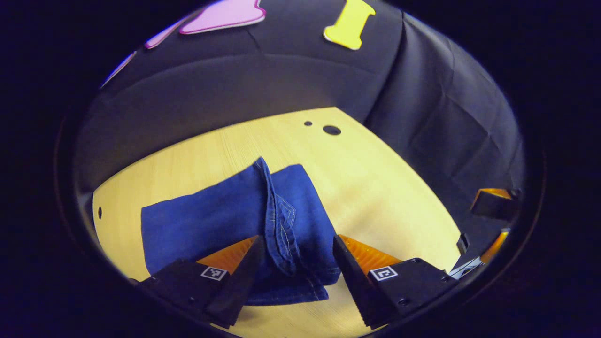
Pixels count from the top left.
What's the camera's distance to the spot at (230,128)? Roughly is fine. 38 centimeters.
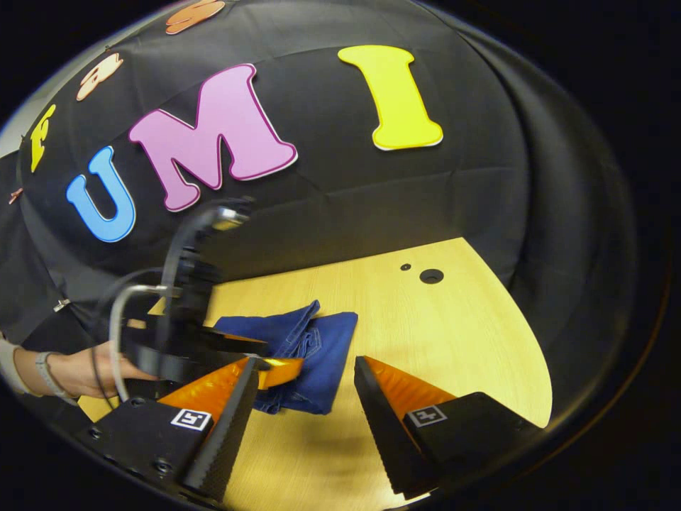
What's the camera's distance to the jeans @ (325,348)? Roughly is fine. 35 centimeters.
